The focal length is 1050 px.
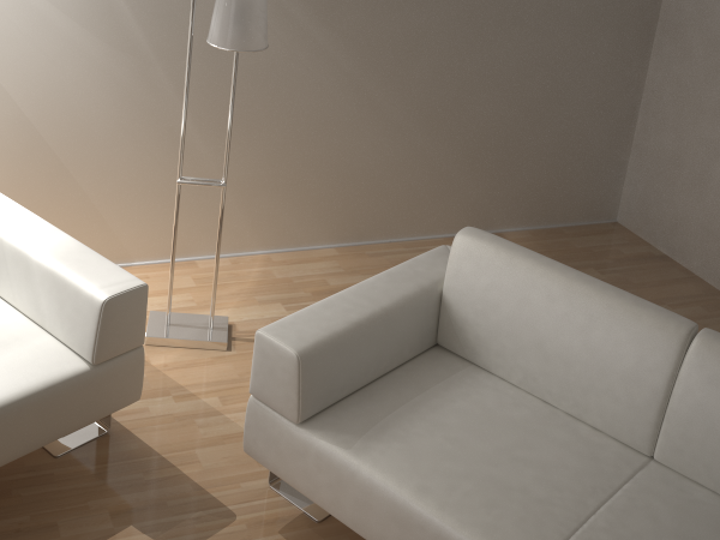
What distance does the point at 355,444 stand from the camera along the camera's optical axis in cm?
282

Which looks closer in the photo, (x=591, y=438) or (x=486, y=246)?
(x=591, y=438)

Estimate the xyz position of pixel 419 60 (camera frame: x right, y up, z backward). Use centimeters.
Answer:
(26, 88, -442)

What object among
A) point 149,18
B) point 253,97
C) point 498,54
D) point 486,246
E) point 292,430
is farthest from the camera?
point 498,54

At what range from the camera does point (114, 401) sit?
3086 millimetres

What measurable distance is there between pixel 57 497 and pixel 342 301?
0.96m

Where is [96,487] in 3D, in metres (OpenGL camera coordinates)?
(-0.75, -0.61, -3.12)

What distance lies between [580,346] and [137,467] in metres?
1.33

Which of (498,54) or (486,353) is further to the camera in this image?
(498,54)

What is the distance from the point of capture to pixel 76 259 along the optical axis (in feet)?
10.0

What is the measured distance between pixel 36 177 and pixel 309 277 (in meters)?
1.18

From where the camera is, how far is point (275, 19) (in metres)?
4.04

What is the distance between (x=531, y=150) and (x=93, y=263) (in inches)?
98.1

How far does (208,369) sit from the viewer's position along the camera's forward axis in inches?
146

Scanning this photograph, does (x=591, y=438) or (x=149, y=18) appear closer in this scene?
(x=591, y=438)

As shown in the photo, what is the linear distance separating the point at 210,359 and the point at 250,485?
65 centimetres

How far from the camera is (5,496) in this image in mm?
3037

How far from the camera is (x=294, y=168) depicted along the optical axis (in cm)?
441

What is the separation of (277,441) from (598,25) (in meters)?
2.73

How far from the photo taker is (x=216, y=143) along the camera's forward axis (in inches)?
165

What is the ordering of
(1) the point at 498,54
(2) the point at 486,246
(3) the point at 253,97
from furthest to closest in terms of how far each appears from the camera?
(1) the point at 498,54, (3) the point at 253,97, (2) the point at 486,246

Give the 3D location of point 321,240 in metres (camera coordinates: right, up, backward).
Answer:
(-0.17, 0.13, -4.64)

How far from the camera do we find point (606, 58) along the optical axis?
4855 millimetres
